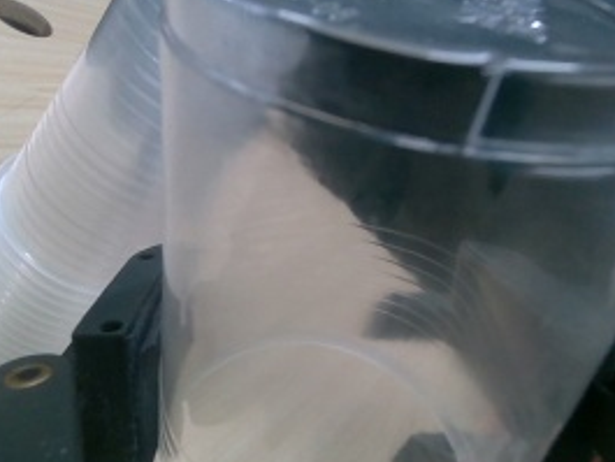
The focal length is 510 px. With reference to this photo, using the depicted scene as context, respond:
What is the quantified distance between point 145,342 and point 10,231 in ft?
0.329

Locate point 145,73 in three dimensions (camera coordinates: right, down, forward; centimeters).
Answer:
(-4.3, -4.1, 13.0)

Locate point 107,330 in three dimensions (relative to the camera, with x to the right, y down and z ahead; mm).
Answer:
(-29, 15, 72)

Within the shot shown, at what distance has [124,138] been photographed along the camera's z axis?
137mm

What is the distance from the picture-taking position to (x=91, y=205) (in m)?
0.144

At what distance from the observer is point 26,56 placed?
14.67 inches

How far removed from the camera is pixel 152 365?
3.05 inches

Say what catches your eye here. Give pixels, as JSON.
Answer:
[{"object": "held cup", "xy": [409, 270]}]

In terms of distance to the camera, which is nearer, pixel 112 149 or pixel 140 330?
pixel 140 330

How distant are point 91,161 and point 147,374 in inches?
3.30

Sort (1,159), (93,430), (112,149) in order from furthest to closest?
(1,159) > (112,149) > (93,430)

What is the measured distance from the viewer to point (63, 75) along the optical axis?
388 mm

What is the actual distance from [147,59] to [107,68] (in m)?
0.012

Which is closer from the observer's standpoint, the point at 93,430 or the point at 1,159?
the point at 93,430

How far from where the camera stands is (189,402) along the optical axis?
78 millimetres

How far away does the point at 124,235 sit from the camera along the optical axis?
5.94 inches

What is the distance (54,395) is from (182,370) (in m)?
0.021

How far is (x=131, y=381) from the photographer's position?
7.1 centimetres
